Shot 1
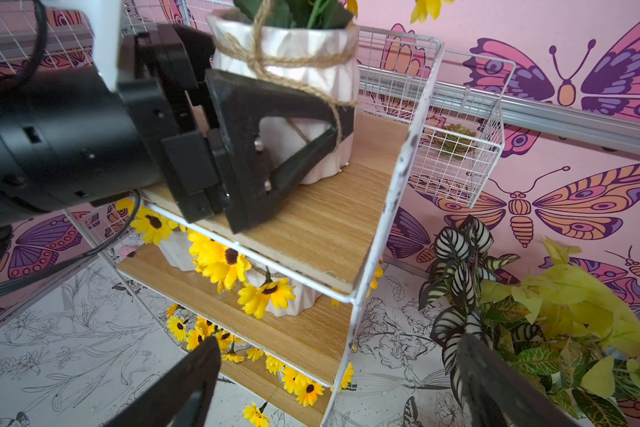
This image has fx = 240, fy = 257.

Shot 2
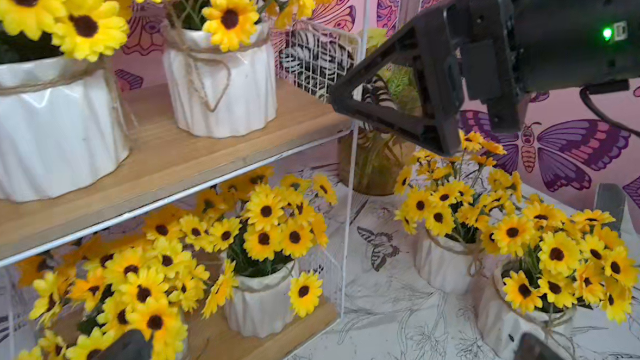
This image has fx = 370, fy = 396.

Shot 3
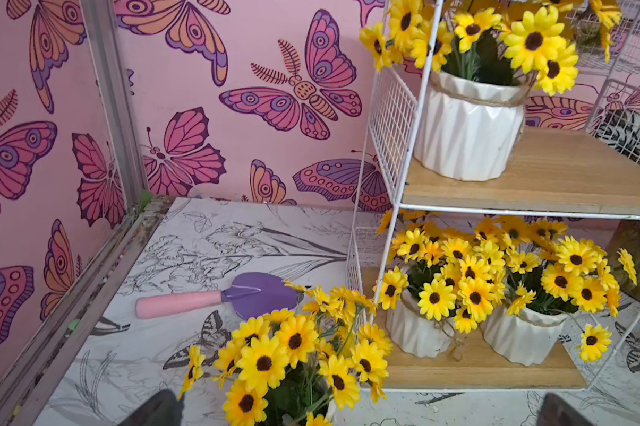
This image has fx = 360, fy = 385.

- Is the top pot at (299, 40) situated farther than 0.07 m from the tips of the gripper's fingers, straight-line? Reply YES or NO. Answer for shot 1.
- YES
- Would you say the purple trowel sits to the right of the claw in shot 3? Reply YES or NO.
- NO
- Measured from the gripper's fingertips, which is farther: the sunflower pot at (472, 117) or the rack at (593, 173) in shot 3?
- the rack
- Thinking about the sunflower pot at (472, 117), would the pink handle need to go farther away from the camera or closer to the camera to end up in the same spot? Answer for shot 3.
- closer
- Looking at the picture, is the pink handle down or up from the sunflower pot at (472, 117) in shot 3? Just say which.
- down
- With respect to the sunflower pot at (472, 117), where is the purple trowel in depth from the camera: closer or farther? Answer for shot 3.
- farther
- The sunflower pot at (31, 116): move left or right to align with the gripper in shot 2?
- right
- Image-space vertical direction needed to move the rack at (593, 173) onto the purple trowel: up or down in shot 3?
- down
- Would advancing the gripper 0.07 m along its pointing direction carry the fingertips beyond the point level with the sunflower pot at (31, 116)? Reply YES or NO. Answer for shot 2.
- NO
